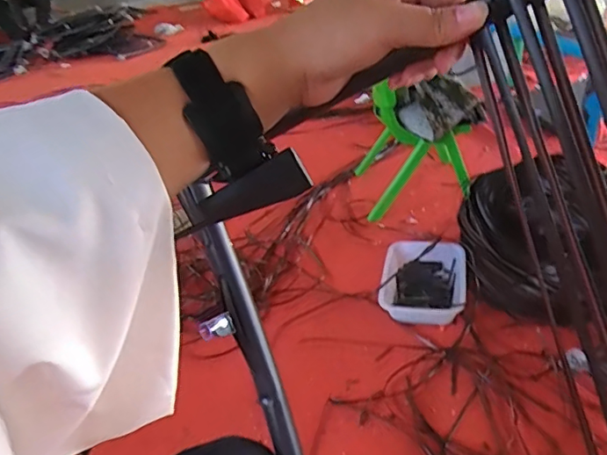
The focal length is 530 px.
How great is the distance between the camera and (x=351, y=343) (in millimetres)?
1263

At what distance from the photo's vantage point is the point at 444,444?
1.011m

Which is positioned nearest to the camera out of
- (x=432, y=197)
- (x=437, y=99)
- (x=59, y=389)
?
(x=59, y=389)

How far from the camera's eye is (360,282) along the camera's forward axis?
145.3 cm

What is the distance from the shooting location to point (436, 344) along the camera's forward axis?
120.8cm

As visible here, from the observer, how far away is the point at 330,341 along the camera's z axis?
50.73 inches

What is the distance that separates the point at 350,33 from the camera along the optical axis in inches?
11.07

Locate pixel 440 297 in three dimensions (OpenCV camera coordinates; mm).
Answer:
(355, 180, 1340)

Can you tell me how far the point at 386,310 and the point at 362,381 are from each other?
0.196 metres

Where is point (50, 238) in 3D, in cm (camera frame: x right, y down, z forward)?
(-12.1, 0.5, 26.3)

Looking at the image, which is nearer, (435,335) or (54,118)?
(54,118)

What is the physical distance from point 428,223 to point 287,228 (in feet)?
1.467

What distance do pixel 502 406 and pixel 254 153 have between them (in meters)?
0.930

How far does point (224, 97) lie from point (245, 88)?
0.57 inches

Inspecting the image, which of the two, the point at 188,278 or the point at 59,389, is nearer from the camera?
the point at 59,389

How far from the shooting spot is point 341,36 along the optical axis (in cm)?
28.1

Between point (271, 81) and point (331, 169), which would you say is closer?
point (271, 81)

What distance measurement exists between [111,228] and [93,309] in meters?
0.041

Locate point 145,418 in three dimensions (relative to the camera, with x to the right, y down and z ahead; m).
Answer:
(-0.101, 0.123, 0.351)

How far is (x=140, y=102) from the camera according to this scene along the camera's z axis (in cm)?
29.6

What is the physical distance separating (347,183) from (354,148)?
594mm

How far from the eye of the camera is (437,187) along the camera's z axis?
5.752 feet

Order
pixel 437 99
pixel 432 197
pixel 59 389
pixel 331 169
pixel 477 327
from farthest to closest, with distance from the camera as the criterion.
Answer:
pixel 331 169, pixel 432 197, pixel 437 99, pixel 477 327, pixel 59 389
